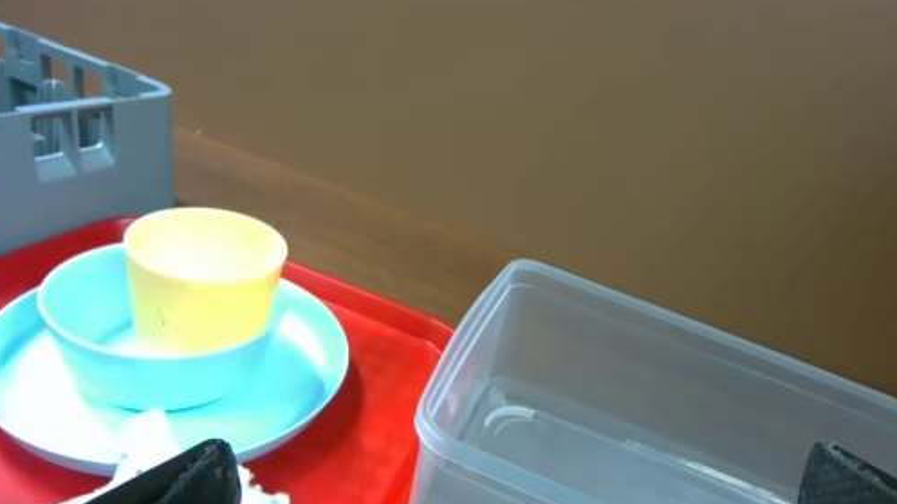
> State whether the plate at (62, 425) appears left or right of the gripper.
left
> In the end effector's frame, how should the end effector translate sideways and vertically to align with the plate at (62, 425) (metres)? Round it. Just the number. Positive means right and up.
(-0.22, -0.12)
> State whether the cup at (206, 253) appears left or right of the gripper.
left
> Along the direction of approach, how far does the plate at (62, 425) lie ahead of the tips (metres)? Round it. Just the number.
0.15
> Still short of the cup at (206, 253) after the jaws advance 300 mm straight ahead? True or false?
False.
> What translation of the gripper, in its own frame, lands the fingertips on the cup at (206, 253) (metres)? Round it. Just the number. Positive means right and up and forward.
(-0.17, -0.06, 0.21)
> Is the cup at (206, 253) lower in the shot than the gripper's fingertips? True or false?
False.
